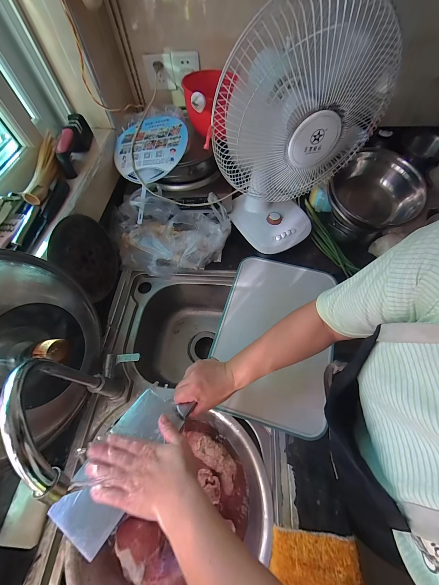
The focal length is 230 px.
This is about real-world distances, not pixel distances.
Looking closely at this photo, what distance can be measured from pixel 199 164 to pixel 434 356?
70.3 centimetres

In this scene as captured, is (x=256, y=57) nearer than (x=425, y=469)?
No

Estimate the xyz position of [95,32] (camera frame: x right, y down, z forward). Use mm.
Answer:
(-337, -710, 637)

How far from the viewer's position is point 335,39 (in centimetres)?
30.6

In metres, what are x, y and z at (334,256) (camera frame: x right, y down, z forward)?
(0.336, -0.107, 0.662)

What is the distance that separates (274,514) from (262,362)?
273 mm

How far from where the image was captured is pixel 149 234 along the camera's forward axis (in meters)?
0.625

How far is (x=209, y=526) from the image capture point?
264 millimetres

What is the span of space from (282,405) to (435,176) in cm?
87.3

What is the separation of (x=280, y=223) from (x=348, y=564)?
2.296 feet

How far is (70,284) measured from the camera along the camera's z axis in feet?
1.625

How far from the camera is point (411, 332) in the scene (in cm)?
21.6

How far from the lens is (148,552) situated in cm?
44.2

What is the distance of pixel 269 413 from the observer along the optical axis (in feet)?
1.575

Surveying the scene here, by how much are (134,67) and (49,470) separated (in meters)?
0.994

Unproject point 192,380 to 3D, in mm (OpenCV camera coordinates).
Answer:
(-45, 148, 402)

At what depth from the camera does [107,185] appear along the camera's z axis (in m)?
0.671

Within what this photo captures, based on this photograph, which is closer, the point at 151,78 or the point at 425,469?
the point at 425,469

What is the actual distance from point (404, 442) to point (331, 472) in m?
0.296

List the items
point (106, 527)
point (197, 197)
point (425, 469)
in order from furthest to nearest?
point (197, 197)
point (106, 527)
point (425, 469)

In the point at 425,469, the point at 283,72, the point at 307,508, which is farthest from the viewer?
the point at 307,508

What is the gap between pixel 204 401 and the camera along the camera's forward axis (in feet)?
1.317
